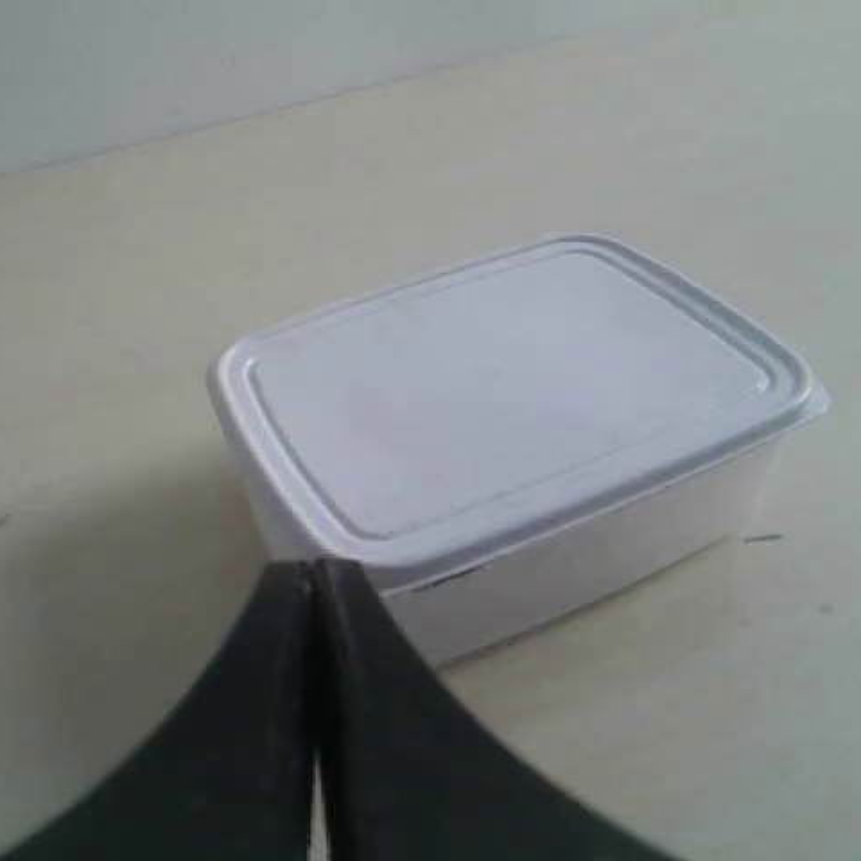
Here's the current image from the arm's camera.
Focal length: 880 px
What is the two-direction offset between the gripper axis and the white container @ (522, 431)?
2.8 inches right, then 1.7 inches down
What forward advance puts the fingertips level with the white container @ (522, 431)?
approx. 6.5 inches
